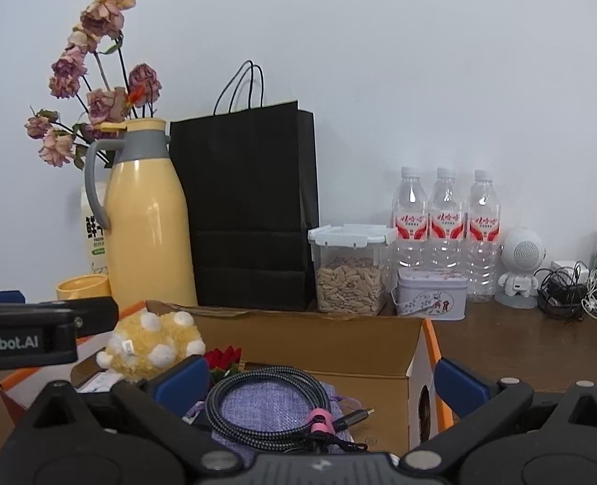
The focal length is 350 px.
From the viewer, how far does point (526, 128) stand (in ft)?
1.67

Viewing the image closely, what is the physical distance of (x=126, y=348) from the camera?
0.766ft

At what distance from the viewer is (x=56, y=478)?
0.04 meters

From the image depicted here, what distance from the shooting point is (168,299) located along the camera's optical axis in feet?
1.58

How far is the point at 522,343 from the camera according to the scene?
14.80 inches

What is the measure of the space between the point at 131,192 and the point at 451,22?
0.62 metres

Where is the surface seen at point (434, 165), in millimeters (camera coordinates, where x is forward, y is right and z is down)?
(569, 235, -140)

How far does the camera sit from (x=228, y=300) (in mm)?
586

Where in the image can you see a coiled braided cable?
(266, 406)

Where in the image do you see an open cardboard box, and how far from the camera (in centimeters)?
(322,336), 34.2 centimeters

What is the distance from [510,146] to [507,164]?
0.04 metres

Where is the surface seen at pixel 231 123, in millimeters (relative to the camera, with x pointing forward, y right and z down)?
(546, -112, -197)

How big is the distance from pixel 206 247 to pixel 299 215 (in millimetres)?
177

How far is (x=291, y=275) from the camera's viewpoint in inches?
21.47

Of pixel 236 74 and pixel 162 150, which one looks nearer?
pixel 162 150

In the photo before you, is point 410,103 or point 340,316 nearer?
point 340,316

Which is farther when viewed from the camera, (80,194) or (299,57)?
(80,194)

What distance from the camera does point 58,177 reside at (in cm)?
80.8

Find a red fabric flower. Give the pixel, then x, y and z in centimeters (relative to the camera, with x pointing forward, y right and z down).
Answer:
[223,356], at (29.3, -6.7, 10.0)

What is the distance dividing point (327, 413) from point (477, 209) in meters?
0.45
